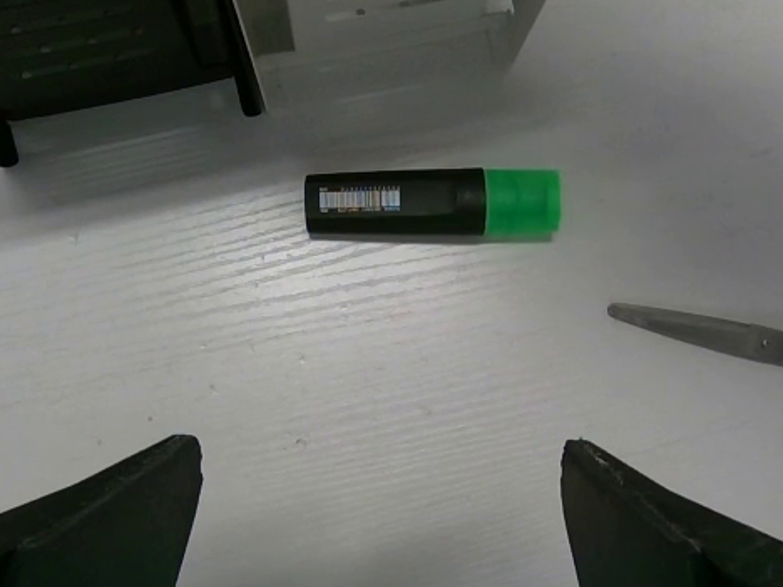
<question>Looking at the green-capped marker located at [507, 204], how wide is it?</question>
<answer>Just about 2.5 centimetres.</answer>
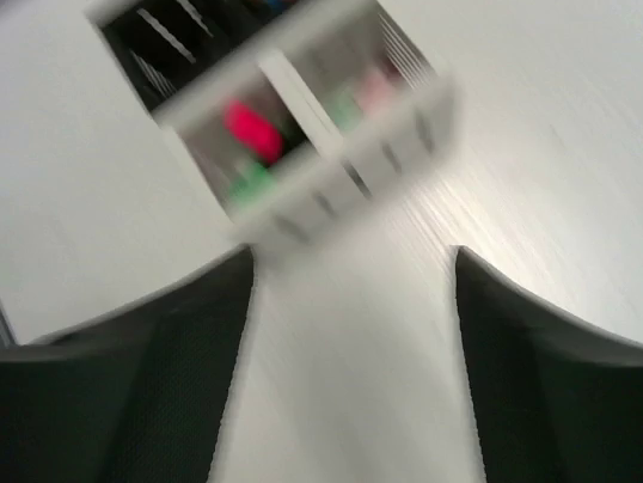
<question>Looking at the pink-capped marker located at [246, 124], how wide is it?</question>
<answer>Just about 2.5 centimetres.</answer>
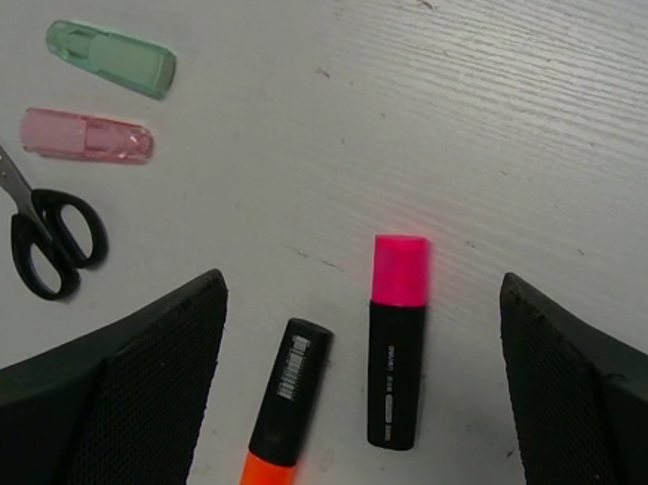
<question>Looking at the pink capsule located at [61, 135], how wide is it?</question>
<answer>Just about 2.5 centimetres.</answer>
